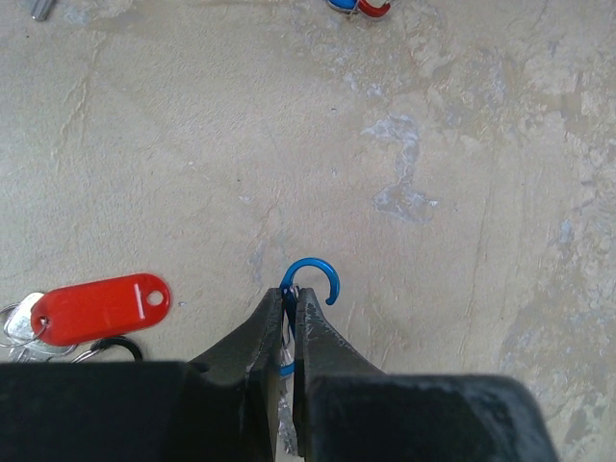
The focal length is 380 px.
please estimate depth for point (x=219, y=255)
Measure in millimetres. 164 mm
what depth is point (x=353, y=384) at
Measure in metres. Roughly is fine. 0.03 m
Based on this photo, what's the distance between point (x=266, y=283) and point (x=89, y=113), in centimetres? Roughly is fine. 10 cm
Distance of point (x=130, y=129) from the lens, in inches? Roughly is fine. 6 in
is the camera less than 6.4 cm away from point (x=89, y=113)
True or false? false
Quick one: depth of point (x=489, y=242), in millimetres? 209 mm
